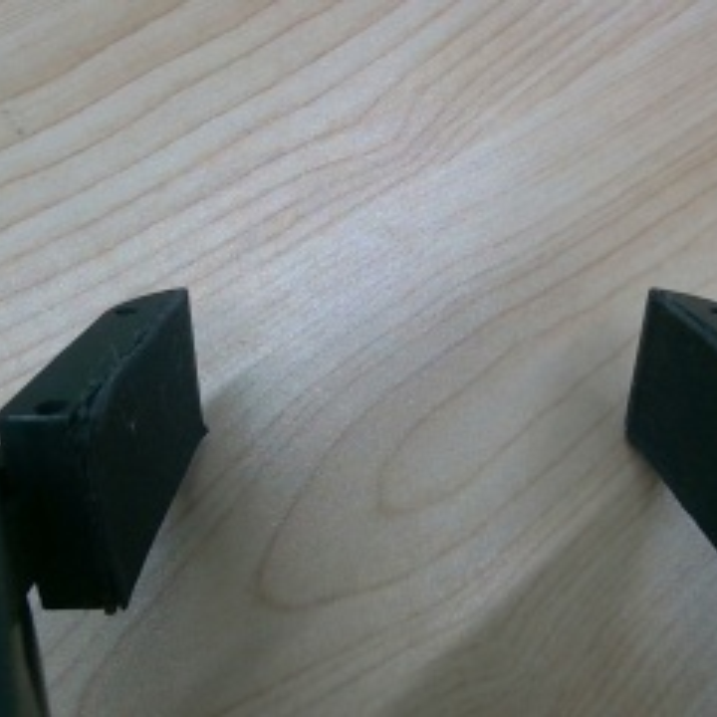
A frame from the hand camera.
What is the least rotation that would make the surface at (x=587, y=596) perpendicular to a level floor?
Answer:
90 degrees.
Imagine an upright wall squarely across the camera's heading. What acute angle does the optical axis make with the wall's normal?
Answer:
66 degrees.
